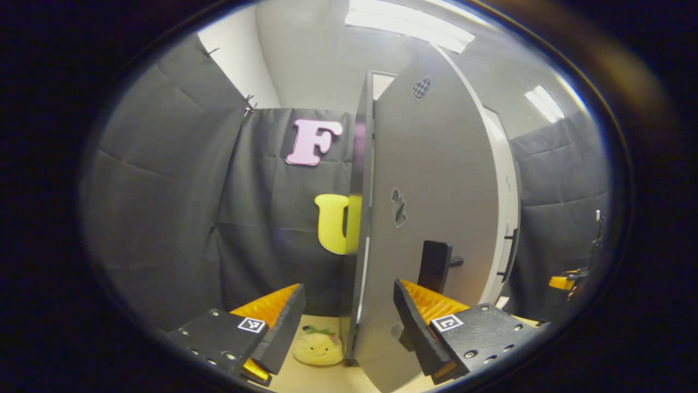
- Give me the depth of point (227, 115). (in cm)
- Somewhere near 72.6 cm.
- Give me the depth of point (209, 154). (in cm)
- Somewhere near 64.6 cm.
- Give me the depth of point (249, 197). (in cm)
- Somewhere near 82.1 cm.
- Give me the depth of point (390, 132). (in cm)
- Somewhere near 29.1 cm.
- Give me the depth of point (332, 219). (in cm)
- Somewhere near 86.4 cm.
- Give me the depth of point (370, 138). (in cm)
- Somewhere near 35.9 cm.
